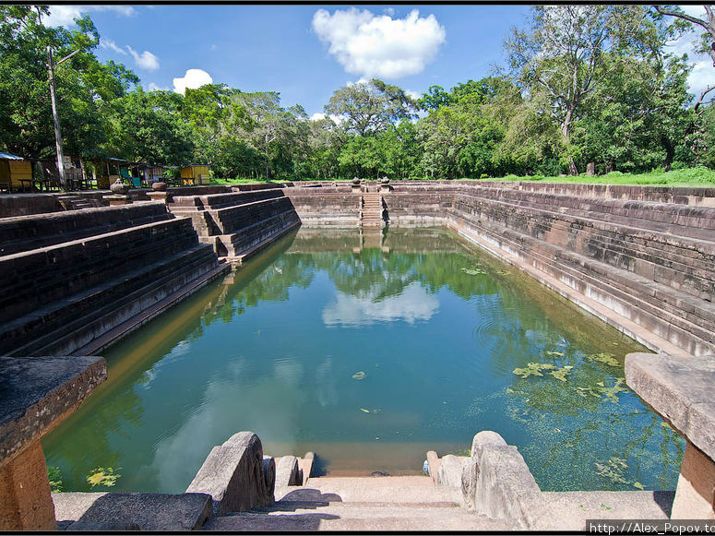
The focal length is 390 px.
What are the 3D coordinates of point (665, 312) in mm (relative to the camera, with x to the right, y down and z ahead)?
(4233, 605, 5307)

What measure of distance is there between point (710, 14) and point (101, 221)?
16.3 m

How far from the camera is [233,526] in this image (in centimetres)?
184

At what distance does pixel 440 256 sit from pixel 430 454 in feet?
30.8

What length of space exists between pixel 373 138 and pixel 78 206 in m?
27.7

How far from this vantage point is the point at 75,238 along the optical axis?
22.6ft

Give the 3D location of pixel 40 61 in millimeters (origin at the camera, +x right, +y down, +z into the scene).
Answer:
(-11933, -7780, 14884)

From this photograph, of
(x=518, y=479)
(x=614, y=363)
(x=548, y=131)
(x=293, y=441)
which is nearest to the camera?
(x=518, y=479)

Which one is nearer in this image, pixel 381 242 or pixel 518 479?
pixel 518 479

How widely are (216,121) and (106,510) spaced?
109 feet

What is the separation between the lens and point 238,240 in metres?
12.1

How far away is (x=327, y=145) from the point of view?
1449 inches

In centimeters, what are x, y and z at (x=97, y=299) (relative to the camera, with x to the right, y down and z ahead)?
(-392, 47, 595)

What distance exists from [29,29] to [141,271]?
14007 millimetres

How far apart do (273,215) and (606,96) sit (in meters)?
16.2

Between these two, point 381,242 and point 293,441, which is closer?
point 293,441

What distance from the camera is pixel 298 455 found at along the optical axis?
3.88 m

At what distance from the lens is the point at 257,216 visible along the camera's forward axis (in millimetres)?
15593

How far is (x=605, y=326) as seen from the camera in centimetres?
621

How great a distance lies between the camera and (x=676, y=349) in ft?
16.2

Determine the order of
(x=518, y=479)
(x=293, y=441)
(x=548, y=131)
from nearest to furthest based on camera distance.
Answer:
1. (x=518, y=479)
2. (x=293, y=441)
3. (x=548, y=131)

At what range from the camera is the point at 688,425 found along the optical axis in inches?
42.8
